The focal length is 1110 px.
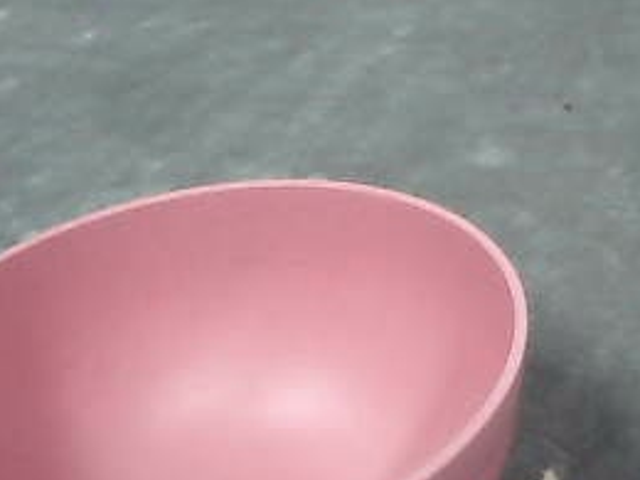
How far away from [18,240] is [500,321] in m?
0.261

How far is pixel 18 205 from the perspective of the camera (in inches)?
19.31

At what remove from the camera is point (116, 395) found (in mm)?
321

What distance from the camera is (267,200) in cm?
32.1

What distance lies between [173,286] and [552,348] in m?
0.119

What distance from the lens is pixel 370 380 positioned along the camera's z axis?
1.027 feet

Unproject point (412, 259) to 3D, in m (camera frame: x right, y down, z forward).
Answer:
(0.025, 0.005, 0.301)

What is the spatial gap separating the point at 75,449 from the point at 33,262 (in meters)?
0.051

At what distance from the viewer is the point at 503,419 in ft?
0.763

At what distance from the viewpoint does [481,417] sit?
0.731ft

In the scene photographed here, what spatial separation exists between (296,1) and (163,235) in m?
0.365

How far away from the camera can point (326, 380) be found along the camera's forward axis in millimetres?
321

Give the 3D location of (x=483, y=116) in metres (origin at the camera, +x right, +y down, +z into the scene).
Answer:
(0.073, -0.056, 0.501)

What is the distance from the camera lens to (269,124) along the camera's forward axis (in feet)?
1.721

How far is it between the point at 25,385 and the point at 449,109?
0.865ft

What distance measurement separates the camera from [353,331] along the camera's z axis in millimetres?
317

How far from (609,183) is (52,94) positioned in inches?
11.41

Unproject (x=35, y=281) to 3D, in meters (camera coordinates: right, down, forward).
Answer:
(-0.073, 0.011, 0.311)
